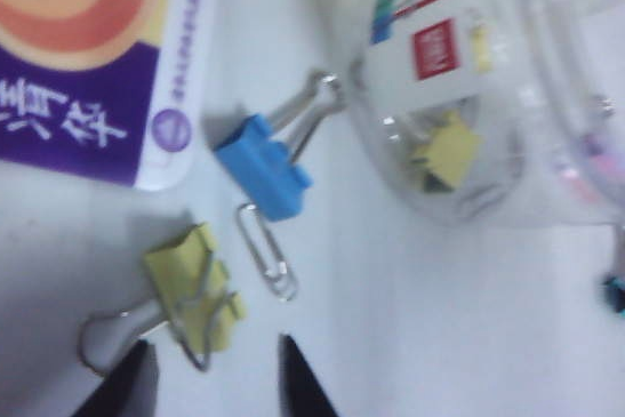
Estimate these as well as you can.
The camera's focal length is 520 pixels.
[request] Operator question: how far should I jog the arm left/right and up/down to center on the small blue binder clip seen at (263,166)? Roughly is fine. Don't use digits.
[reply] right one centimetre, then up one centimetre
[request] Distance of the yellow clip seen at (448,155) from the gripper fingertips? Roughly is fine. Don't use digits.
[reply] nine centimetres
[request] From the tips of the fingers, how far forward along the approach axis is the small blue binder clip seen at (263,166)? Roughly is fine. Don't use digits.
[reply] five centimetres
